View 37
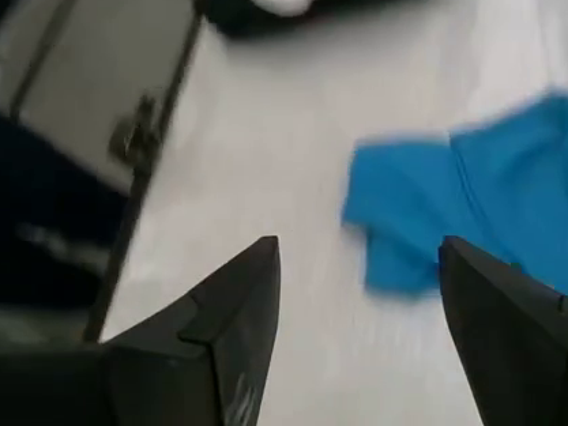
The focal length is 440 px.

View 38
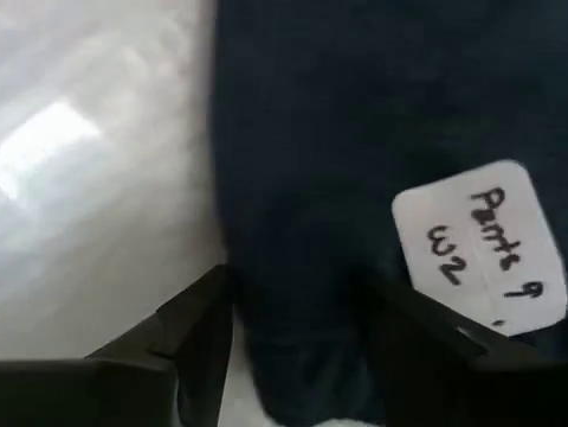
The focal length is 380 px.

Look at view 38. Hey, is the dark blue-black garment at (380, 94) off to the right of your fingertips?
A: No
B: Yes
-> B
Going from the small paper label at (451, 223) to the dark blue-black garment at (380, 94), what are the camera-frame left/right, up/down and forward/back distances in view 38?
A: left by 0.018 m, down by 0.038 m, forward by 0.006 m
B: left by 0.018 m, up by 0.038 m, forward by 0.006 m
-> B
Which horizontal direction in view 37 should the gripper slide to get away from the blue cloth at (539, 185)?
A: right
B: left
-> B
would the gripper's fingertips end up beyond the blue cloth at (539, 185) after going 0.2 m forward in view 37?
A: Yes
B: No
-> B
